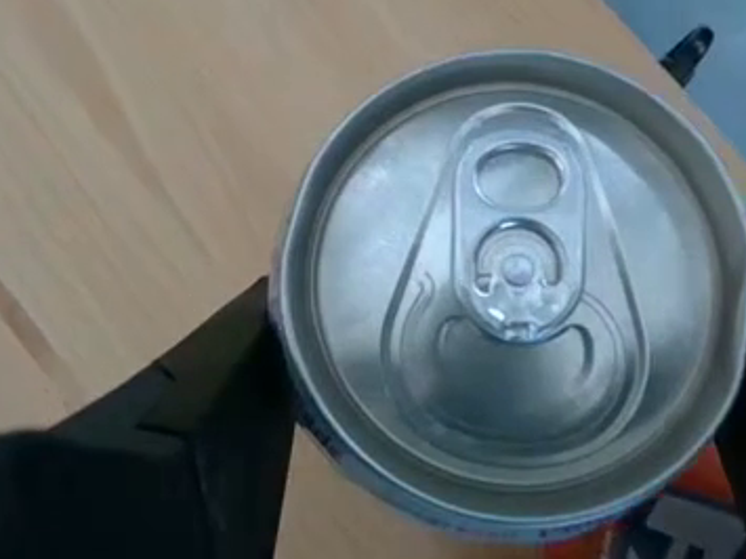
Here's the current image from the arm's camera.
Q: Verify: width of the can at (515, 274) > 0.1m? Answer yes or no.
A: no
